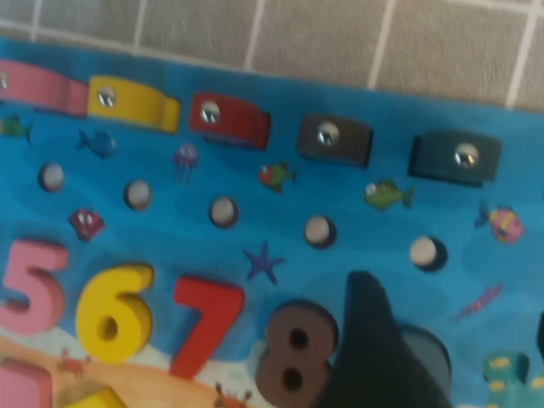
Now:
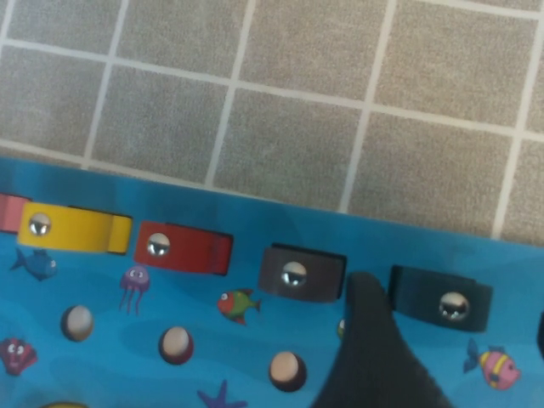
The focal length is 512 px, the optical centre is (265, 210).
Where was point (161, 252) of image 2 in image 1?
[213, 119]
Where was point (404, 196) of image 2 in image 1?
[427, 73]
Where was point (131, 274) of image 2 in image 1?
[181, 151]
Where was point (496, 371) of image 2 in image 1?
[504, 226]
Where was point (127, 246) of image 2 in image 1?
[177, 126]
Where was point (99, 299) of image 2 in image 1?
[154, 173]
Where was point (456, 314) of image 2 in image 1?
[468, 161]
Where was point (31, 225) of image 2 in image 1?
[100, 97]
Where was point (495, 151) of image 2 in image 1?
[513, 28]
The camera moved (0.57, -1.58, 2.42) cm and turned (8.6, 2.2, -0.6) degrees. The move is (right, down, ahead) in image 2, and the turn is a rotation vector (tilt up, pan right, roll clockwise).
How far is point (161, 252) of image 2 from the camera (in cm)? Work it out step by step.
Same point in image 1: (213, 119)
Lens distortion: small
Without the rotation = (213, 119) rotated by (-8.6, -2.2, 0.6) degrees = (195, 196)
Shift in y = 196 - 252 = -56 px
Pixels from centre = 196 - 210 = -14 px
Depth = (focal length · move down - pixels from centre · move ahead) / shift = (512 · (-1.58) - (-14) · 2.42) / (-56) = (-808.96 - (-33.88)) / (-56) = -775.08 / (-56) = 13.8 cm
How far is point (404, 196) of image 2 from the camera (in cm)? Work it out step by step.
Same point in image 1: (427, 73)
Lens distortion: small
Without the rotation = (427, 73) rotated by (-8.6, -2.2, 0.6) degrees = (402, 155)
Shift in y = 155 - 196 = -41 px
Pixels from centre = 155 - 210 = -55 px
Depth = (focal length · move down - pixels from centre · move ahead) / shift = (512 · (-1.58) - (-55) · 2.42) / (-41) = (-808.96 - (-133.1)) / (-41) = -675.86 / (-41) = 16.5 cm
